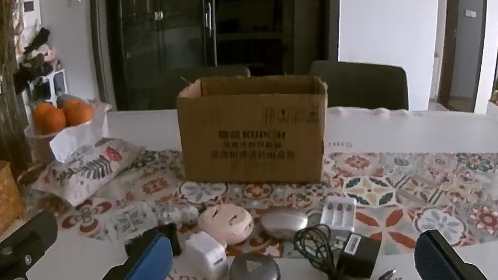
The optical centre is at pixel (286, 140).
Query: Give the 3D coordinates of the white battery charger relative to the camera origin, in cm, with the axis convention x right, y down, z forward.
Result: (-8.8, 10.9, 28.1)
